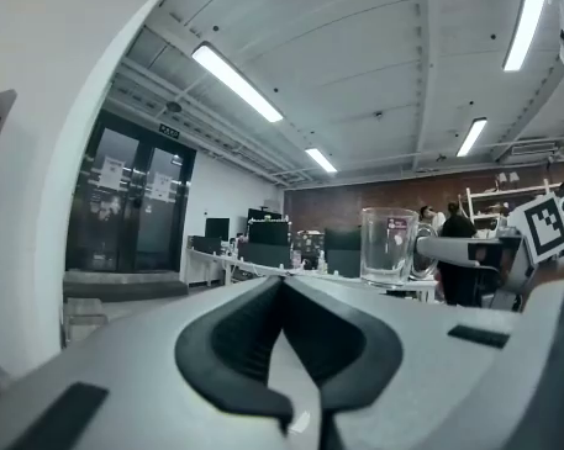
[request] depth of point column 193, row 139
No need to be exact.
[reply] 9 ft.
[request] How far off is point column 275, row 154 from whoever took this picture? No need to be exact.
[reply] 12 ft.
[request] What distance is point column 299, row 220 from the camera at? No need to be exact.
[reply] 16 ft.
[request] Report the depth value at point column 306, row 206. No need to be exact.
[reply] 16 ft.
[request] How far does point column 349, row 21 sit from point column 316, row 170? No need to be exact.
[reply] 12 ft.
